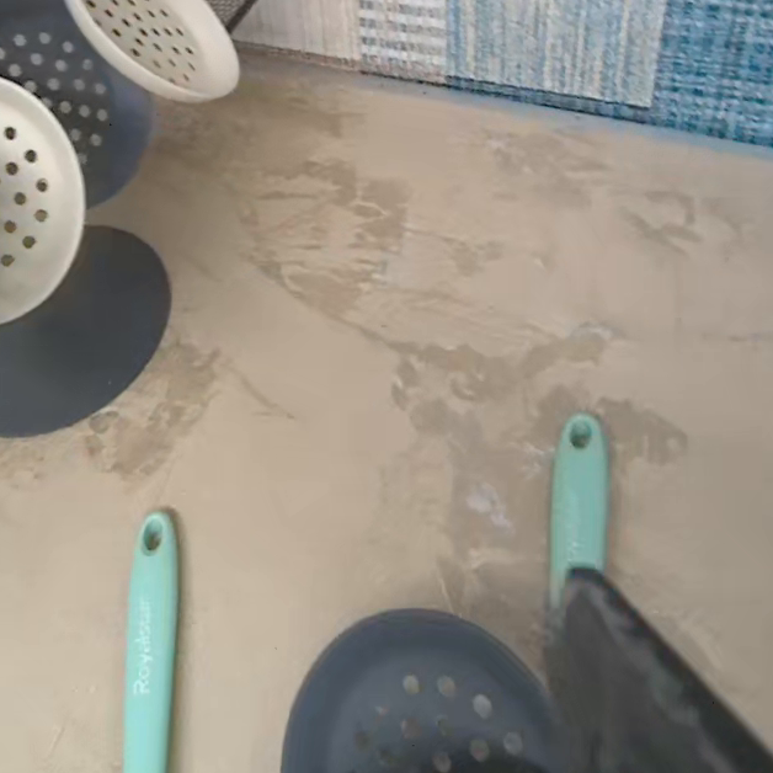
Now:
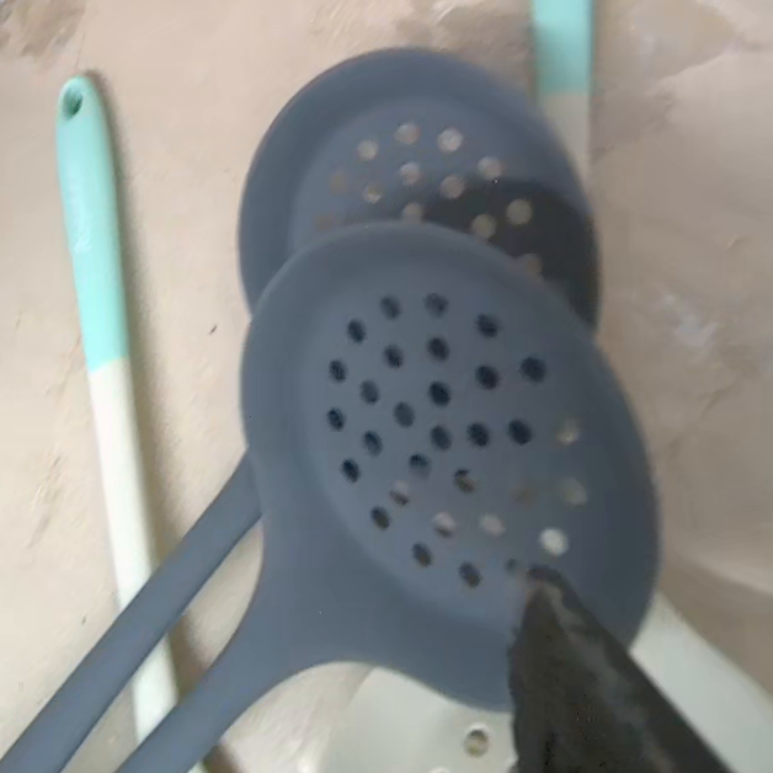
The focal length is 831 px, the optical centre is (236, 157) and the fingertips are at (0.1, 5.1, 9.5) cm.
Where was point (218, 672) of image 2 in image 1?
out of view
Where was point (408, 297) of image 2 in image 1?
out of view
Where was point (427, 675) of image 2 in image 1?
out of view
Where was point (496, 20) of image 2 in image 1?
[520, 585]
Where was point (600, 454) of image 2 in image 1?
out of view
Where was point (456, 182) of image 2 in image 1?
[482, 746]
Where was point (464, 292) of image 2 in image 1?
out of view
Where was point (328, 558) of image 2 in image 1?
out of view
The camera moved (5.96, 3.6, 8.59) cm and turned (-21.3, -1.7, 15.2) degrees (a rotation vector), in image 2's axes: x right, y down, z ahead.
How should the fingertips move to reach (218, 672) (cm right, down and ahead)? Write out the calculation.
Same point in image 1: out of view, so can't triangulate
Depth: about 21.7 cm
Right of the camera: about -0.5 cm
Down from the camera: about 12.6 cm
From the fingertips = (right, down, depth) - fingertips = (-0.5, 12.6, 21.7) - (0.1, 5.1, 9.5) = (-0.6, 7.5, 12.2) cm
Is that point where the fingertips would close? no
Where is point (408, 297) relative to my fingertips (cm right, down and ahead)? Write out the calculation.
Same point in image 1: out of view, so can't triangulate
Depth: about 20.1 cm
Right of the camera: about 4.2 cm
Down from the camera: about 3.1 cm
From the fingertips = (right, down, depth) - fingertips = (4.2, 3.1, 20.1) - (0.1, 5.1, 9.5) = (4.1, -2.0, 10.6) cm
Is that point where the fingertips would close? no
